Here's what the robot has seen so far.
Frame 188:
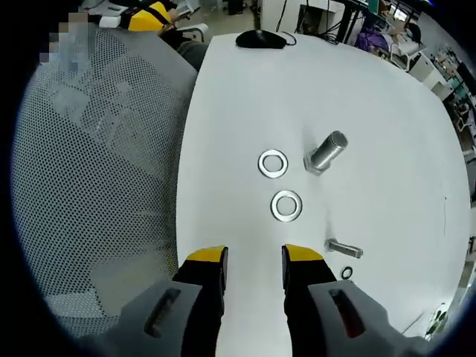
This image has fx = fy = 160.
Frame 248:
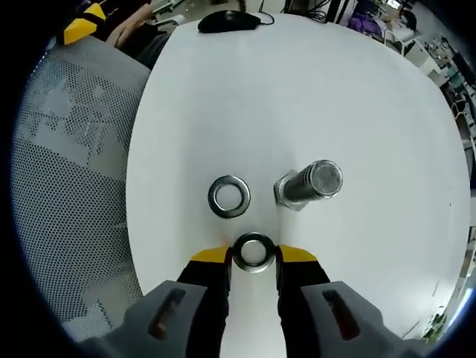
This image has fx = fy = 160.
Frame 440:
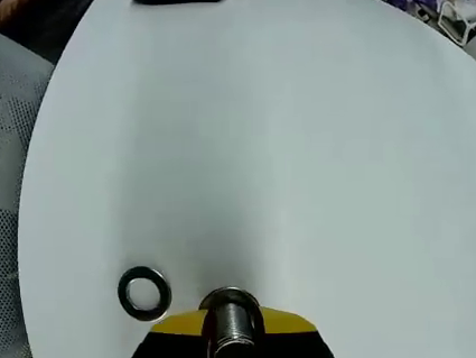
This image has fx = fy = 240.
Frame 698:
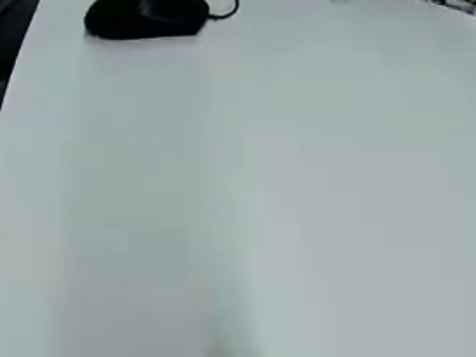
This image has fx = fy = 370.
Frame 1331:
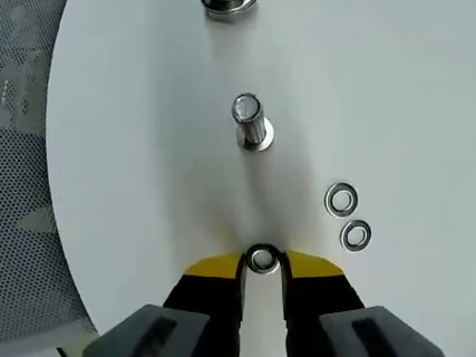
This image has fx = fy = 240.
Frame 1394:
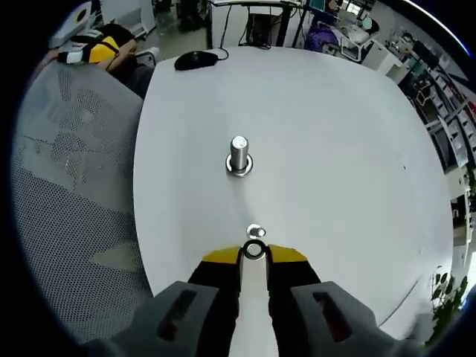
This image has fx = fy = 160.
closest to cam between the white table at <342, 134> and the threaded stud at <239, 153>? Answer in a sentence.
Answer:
Of the two, the white table at <342, 134> and the threaded stud at <239, 153>, the one nearest the camera is the threaded stud.
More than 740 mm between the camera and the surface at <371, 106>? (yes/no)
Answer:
No
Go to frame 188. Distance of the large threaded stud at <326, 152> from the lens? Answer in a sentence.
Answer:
The camera sees the large threaded stud at <326, 152> at a depth of 138 mm.
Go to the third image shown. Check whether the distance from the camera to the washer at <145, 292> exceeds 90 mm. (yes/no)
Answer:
Yes
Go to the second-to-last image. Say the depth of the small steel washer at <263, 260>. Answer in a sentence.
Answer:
The small steel washer at <263, 260> is at a depth of 127 mm.
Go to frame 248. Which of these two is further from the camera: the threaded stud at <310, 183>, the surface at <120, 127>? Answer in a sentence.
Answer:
In terms of distance to the camera, between the threaded stud at <310, 183> and the surface at <120, 127> the larger belongs to the surface at <120, 127>.
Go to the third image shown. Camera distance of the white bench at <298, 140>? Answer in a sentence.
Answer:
The estimated depth of the white bench at <298, 140> from the camera is 164 mm.
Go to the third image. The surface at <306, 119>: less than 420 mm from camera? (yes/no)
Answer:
Yes
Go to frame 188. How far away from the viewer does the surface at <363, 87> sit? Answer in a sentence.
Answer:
The distance between the lens and the surface at <363, 87> is 218 mm.
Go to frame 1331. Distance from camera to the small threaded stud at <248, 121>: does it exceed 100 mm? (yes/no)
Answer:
No
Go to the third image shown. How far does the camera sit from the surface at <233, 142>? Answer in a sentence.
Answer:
The estimated depth of the surface at <233, 142> from the camera is 160 mm.
